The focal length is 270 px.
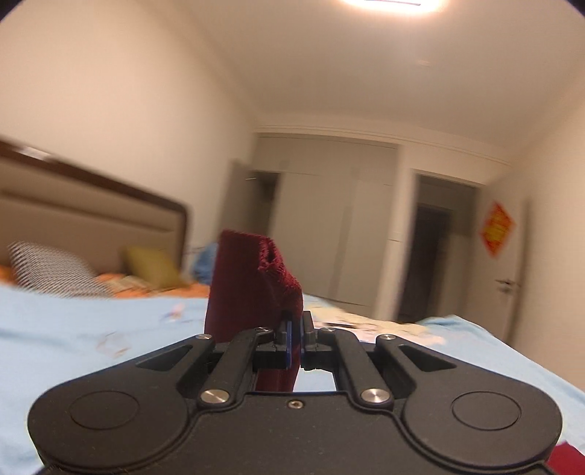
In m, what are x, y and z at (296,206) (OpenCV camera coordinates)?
(-0.008, -0.472, 3.018)

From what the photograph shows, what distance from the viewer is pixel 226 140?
268.8cm

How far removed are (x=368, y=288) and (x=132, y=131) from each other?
8.546ft

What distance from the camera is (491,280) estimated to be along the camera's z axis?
204.1 cm

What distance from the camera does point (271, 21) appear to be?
63.30 inches

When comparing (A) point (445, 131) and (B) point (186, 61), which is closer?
(B) point (186, 61)

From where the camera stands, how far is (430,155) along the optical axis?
2.695 metres

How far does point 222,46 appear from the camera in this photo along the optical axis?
1.977 metres

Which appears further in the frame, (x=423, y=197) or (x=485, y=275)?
(x=423, y=197)

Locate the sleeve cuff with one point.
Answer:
(252, 277)

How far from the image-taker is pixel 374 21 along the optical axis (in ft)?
4.684

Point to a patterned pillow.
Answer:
(47,270)

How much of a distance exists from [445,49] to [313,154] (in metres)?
1.904

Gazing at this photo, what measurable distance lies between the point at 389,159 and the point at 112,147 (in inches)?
105.59

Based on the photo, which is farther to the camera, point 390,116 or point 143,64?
point 390,116

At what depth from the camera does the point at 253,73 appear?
7.773 feet

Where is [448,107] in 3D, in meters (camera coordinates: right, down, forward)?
(1.532, -1.426, 2.171)

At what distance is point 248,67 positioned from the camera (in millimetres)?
2277

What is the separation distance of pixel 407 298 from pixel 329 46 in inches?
143.55
